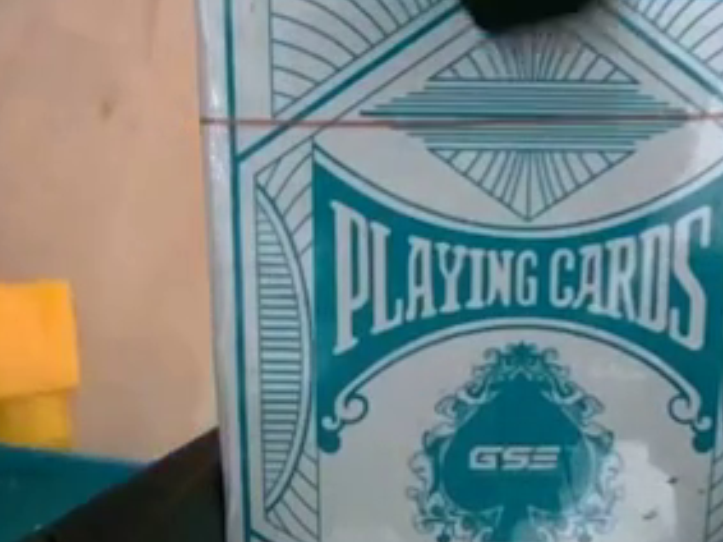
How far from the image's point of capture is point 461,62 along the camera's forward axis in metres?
0.08

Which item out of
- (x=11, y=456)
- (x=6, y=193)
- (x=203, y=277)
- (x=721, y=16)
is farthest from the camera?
(x=203, y=277)

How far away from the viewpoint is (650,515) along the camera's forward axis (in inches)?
3.57

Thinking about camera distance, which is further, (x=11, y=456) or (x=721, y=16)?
(x=11, y=456)

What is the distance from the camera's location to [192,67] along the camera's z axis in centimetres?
36.3

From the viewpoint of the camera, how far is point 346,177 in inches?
3.38

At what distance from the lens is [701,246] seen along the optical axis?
8.5 centimetres

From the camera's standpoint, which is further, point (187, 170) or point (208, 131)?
point (187, 170)

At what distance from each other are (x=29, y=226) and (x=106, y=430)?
0.08 meters

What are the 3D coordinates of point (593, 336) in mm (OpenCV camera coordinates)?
(25, 7, 87)

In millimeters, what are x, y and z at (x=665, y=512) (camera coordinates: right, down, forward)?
(35, 27, 90)

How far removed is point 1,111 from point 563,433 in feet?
0.94

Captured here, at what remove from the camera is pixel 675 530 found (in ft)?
0.30

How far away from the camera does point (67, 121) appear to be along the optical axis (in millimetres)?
330

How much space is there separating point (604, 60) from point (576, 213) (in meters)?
0.02

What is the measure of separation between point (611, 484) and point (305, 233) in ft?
0.14

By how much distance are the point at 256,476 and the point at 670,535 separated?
4.8 cm

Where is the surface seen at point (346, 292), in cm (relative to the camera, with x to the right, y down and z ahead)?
(-0.1, 0.2, 8.8)

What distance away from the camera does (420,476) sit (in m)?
0.09

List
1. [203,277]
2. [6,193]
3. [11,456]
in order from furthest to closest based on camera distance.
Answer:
[203,277] > [6,193] > [11,456]

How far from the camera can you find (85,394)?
31.3 centimetres

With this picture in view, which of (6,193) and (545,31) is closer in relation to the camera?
(545,31)
